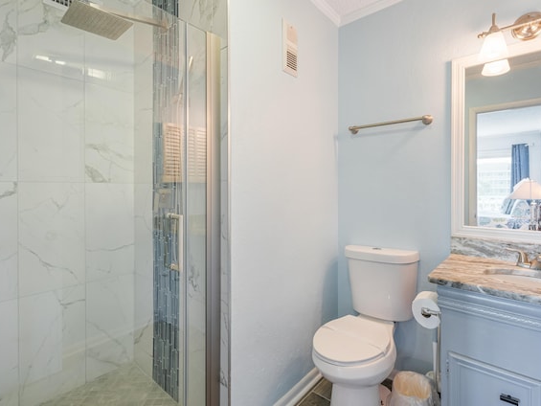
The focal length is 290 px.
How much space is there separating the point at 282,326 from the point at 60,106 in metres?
1.71

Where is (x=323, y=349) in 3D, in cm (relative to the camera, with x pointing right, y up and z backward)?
(25, -70, -137)

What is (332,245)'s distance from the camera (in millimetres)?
2039

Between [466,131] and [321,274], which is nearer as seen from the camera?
[466,131]

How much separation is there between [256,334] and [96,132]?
145 cm

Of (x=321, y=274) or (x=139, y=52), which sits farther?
(x=321, y=274)

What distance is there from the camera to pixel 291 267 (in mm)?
1674

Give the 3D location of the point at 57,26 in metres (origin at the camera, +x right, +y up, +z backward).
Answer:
(-1.11, 0.92, -1.49)

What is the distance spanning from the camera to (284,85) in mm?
1609

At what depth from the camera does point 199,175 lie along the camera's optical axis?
4.50 feet

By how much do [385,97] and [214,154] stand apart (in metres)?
1.22

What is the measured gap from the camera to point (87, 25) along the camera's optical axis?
146 centimetres

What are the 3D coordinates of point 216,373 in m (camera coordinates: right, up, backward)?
(-0.25, -0.81, -1.36)

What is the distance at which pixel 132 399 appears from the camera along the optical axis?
1.52 metres

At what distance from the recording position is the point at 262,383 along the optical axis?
1473 millimetres

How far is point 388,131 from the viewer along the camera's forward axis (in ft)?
6.07

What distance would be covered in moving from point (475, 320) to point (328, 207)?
1.05 metres

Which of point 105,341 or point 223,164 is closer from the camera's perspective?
point 223,164

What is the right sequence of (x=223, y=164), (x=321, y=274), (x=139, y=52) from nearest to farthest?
(x=223, y=164) < (x=139, y=52) < (x=321, y=274)

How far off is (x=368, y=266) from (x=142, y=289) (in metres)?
1.37

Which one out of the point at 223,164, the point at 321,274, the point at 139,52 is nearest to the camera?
the point at 223,164

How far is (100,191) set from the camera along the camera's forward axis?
1723 mm

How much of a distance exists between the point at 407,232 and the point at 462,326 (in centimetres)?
72
